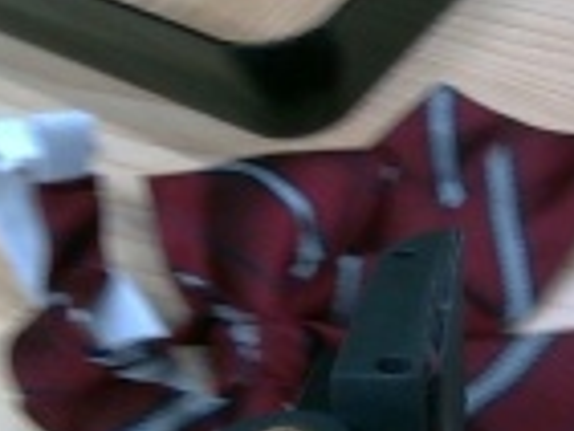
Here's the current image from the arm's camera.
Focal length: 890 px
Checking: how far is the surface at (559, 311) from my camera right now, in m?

0.175 meters.

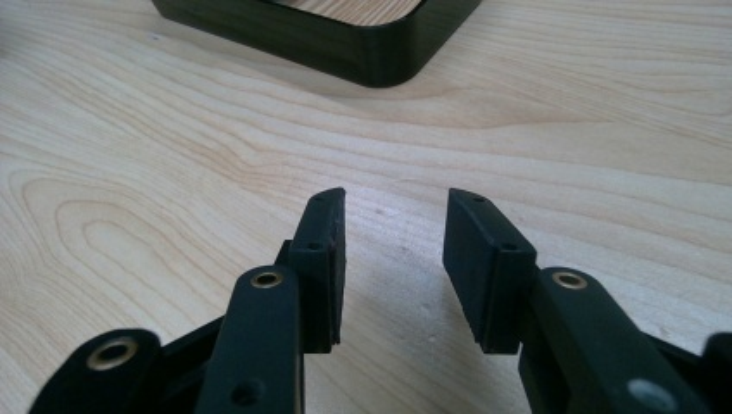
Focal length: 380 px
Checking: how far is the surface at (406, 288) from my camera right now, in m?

0.117 meters.

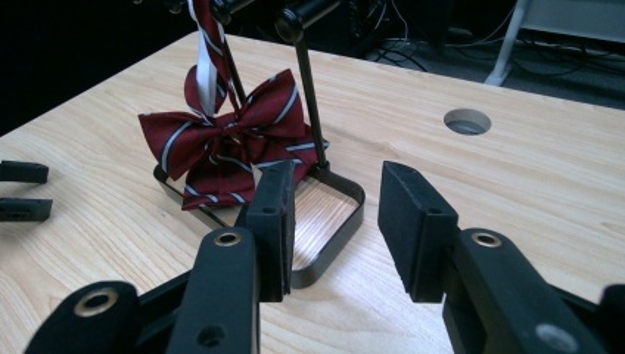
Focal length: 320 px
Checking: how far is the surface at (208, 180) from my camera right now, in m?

0.288 meters.

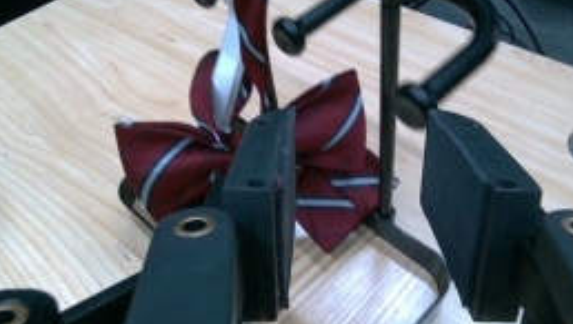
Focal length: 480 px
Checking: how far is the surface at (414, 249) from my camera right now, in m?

0.275 meters.

